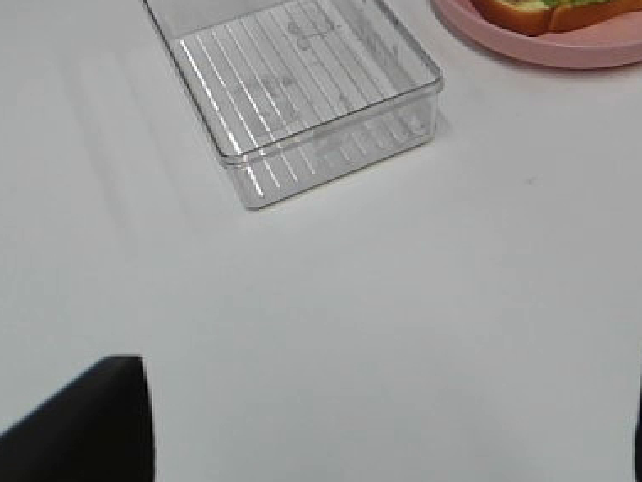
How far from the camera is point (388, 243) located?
451mm

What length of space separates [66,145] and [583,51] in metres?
0.32

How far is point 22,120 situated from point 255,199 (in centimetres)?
17.5

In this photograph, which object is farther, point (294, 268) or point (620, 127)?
point (620, 127)

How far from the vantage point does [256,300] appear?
439 mm

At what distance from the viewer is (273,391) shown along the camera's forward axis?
1.330ft

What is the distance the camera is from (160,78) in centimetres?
55.6

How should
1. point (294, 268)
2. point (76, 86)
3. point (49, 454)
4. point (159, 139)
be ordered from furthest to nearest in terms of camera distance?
1. point (76, 86)
2. point (159, 139)
3. point (294, 268)
4. point (49, 454)

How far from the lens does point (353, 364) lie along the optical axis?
40.9cm

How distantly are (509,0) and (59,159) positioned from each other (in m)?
0.30

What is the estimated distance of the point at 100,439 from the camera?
0.10 metres

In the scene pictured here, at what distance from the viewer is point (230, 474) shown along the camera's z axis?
38.3cm

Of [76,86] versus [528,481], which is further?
[76,86]

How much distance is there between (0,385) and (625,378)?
0.30m

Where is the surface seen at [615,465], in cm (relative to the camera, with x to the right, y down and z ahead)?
(12.9, 9.8, 36.2)

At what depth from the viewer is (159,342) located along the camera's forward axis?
0.43 m

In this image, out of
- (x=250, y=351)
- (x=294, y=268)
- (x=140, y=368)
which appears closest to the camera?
(x=140, y=368)

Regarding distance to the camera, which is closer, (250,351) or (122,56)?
(250,351)

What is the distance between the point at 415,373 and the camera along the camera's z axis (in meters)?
0.40

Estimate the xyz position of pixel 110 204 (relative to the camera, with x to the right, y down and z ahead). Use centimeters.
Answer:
(-12.1, -2.1, 49.2)

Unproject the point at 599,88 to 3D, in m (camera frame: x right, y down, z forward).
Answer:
(0.174, -0.095, 0.506)

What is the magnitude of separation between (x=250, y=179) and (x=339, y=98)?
0.10 m

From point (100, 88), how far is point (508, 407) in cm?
33.8
